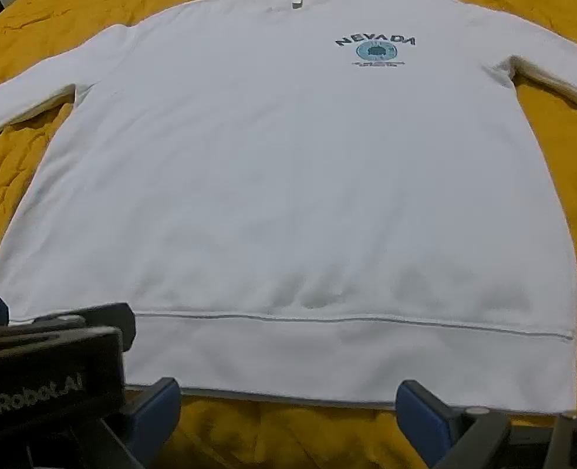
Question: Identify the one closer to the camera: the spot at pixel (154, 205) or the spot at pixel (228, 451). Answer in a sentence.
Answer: That would be the spot at pixel (228, 451).

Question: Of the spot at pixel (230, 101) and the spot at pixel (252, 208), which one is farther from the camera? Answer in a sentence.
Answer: The more distant is the spot at pixel (230, 101).

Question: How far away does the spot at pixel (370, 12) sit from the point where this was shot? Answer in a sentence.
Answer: It's roughly 53.6 centimeters from the lens.

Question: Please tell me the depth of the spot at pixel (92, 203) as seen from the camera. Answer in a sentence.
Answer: It's about 38.3 centimeters away.

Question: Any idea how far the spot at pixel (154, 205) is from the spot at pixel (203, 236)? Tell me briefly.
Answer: Roughly 6.4 centimeters.

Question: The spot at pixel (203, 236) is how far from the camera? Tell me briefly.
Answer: Around 33.3 centimeters.

